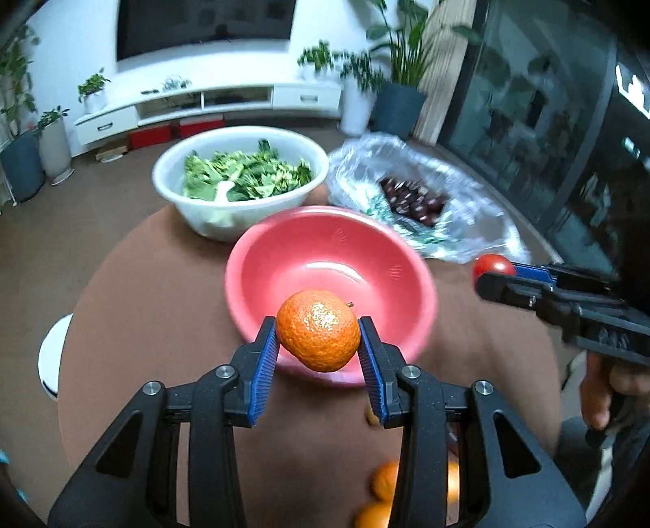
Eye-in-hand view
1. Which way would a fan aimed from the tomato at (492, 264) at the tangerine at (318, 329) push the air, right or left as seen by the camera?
left
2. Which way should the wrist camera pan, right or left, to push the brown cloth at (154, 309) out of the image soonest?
right
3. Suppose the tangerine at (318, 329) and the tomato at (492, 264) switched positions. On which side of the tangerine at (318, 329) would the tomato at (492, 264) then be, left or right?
left
